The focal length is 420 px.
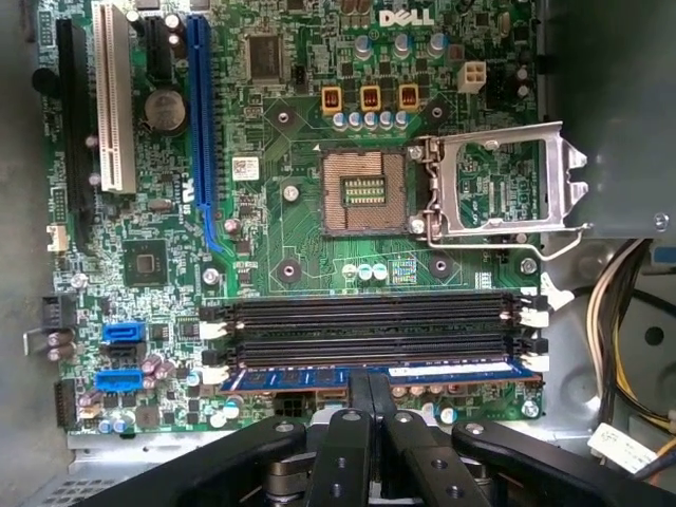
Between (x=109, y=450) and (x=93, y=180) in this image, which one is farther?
(x=109, y=450)

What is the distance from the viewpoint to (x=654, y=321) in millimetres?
217

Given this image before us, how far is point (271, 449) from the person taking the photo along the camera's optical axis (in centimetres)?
10.0

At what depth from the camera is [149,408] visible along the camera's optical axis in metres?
0.21

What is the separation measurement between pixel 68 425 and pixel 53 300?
65mm

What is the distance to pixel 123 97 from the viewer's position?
0.20 metres

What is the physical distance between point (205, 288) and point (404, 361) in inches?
4.10

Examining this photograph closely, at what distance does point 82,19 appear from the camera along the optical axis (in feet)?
0.67

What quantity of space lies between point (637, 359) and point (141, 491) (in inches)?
9.46

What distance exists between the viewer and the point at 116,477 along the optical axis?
209 mm

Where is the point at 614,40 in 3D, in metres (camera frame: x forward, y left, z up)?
(0.159, -0.106, 0.084)

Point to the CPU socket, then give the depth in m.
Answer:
[364,191], 0.205 m

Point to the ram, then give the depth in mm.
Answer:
[306, 375], 191 mm

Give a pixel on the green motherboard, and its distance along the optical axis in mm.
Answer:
(275,242), 207 mm

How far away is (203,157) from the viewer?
19.9cm

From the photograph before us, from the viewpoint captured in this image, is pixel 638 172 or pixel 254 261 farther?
pixel 254 261

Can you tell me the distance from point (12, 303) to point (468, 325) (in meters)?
0.21

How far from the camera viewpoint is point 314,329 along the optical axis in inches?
8.03

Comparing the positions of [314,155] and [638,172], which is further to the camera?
[314,155]

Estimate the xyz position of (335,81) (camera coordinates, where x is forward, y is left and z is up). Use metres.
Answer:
(0.203, 0.002, 0.086)
